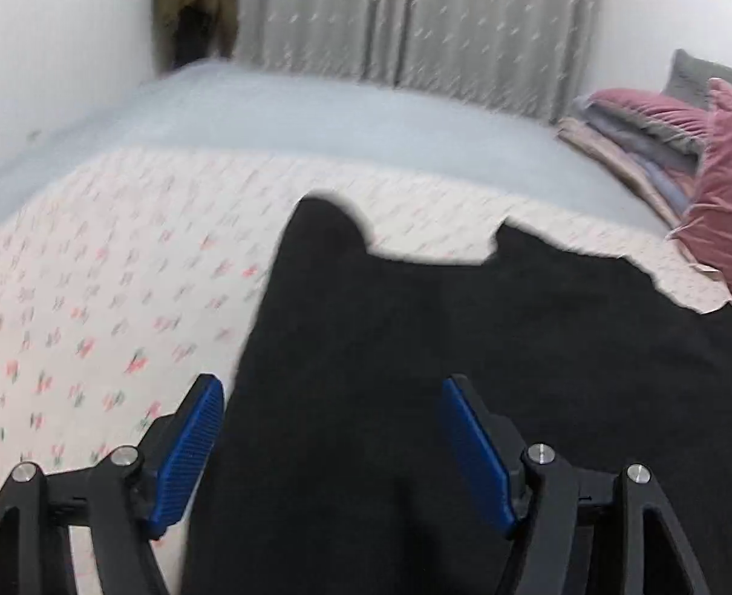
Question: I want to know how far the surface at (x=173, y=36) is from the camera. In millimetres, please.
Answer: Around 1642 mm

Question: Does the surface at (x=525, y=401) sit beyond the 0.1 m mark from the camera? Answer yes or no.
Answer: Yes

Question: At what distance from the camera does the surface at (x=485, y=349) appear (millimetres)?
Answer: Around 212 mm

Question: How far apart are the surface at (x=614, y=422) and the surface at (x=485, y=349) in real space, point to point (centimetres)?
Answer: Around 10.3 cm

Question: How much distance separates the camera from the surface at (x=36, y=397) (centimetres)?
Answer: Around 16.5 cm

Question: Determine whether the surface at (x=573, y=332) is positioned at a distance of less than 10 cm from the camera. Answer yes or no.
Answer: No

